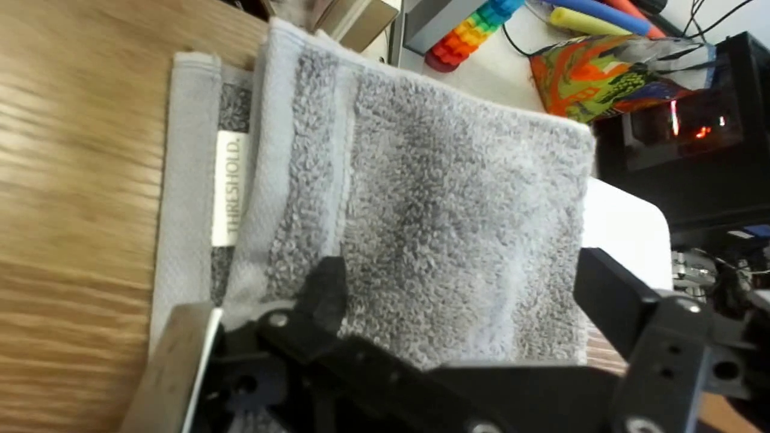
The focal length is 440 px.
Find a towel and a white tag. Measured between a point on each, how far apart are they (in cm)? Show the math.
Towel: at (421, 181), depth ~ 16.2 cm
White tag: at (233, 145), depth ~ 15.0 cm
Offset across the image ~ 6.6 cm
Depth offset = 16.2 - 15.0 = 1.2 cm
Total distance = sqrt(offset across the image**2 + depth offset**2) = sqrt(6.6**2 + 1.2**2) = 6.7 cm
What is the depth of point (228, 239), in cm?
14.2
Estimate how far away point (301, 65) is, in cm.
14.6
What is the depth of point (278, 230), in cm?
14.0
